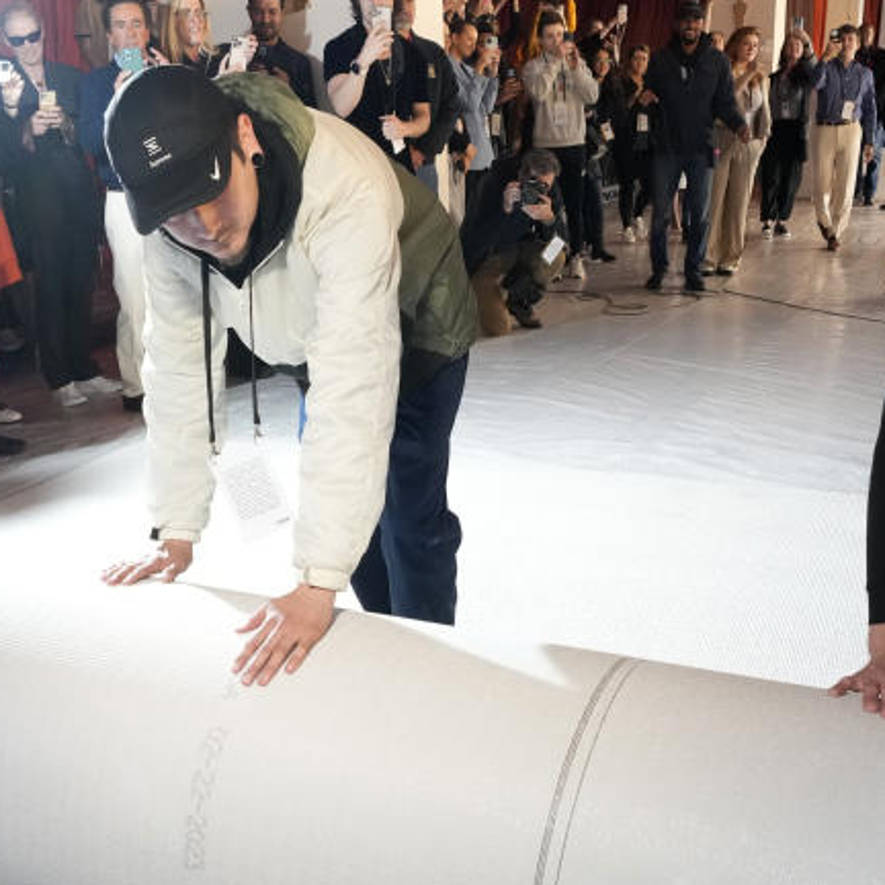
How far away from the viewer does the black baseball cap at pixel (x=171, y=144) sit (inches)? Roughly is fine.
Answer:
The depth is 68 inches.
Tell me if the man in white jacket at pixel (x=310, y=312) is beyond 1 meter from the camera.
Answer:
Yes
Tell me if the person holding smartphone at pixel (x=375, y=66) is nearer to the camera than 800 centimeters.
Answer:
Yes
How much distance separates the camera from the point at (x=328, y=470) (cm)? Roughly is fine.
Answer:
The camera is 193 centimeters from the point at (x=328, y=470).
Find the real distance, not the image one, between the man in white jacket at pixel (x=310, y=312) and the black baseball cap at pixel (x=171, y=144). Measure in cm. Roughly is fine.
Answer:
It comes to 40 centimeters.
